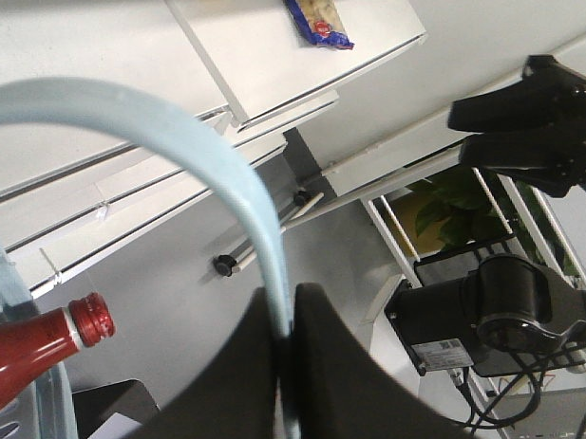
> Compute the depth of the spot at (x=440, y=265) in camera coordinates. No need to be exact.
Approximately 130 cm.
> Compute the depth of the spot at (x=164, y=140) in camera coordinates. No need to be exact.
Approximately 8 cm.
> Compute the depth of the spot at (x=147, y=316) in camera coordinates. No need to be exact.
Approximately 114 cm.
> Compute the depth of the spot at (x=117, y=293) in camera coordinates. No need to be exact.
Approximately 110 cm.
> Compute the depth of the spot at (x=236, y=283) in camera coordinates. No need to be exact.
Approximately 140 cm.
> Compute the depth of the spot at (x=28, y=360) in camera coordinates. No need to be exact.
Approximately 25 cm.
> Tell me the distance from the camera to the spot at (x=89, y=339). No need to be exact.
About 27 cm from the camera.
